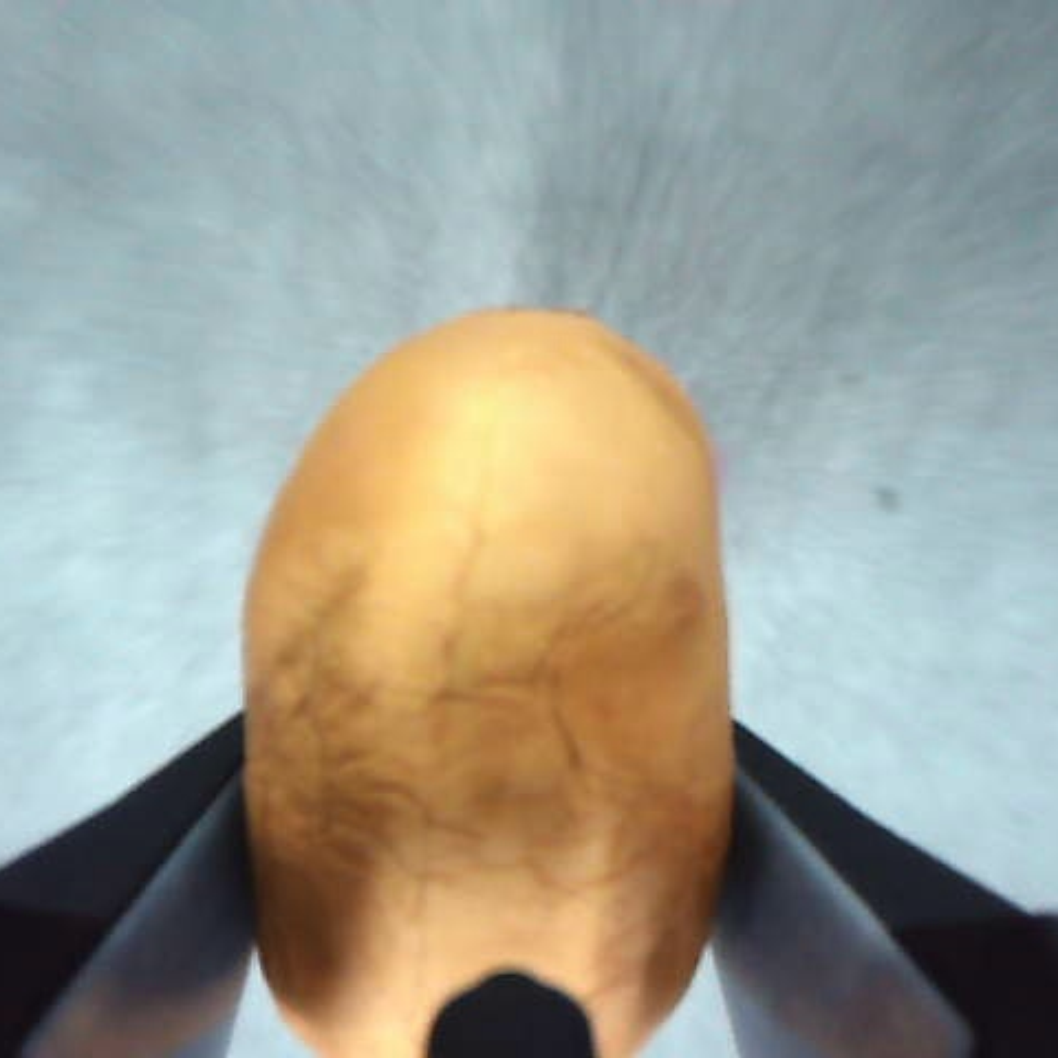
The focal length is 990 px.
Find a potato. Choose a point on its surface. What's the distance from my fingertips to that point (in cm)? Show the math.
Where the fingertips would meet: at (497, 717), depth ≈ 13.4 cm
Potato: at (492, 759), depth ≈ 8.4 cm
Ahead = object depth - fingertip depth = 8.4 - 13.4 = -5.0 cm
Right of the fingertips ≈ 0.0 cm
Down from the fingertips ≈ -0.6 cm
Straight-line distance = √(ahead² + right² + down²) = √((-5.0)² + 0.0² + (-0.6)²) = 5.0 cm
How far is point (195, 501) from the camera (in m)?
0.211
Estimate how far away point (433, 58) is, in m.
0.185
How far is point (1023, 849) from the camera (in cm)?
21.5
